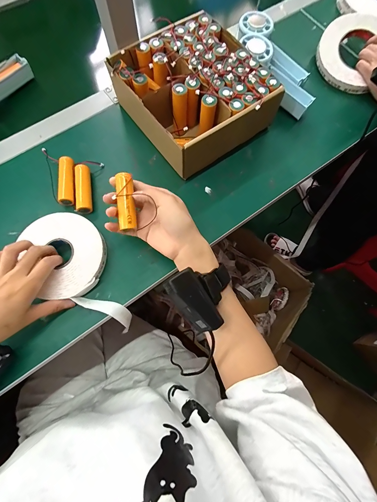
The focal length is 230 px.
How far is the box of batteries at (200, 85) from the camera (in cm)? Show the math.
Edges: (150, 33), (240, 145)
Real size: about 22.8 cm
Apparent size = sqrt((240 - 150)^2 + (145 - 33)^2) = 144 px
Distance = focal length * real size / apparent size = 230 * 22.8 / 144 = 36.4 cm
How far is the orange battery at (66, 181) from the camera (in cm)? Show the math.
Edges: (65, 156), (65, 206)
Real size: about 7.4 cm
Apparent size = 206 - 156 = 50 px
Distance = focal length * real size / apparent size = 230 * 7.4 / 50 = 34.0 cm
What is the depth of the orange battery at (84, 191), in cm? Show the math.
Edges: (83, 163), (84, 213)
Real size: about 7.5 cm
Apparent size = sqrt((84 - 83)^2 + (213 - 163)^2) = 50 px
Distance = focal length * real size / apparent size = 230 * 7.5 / 50 = 34.5 cm
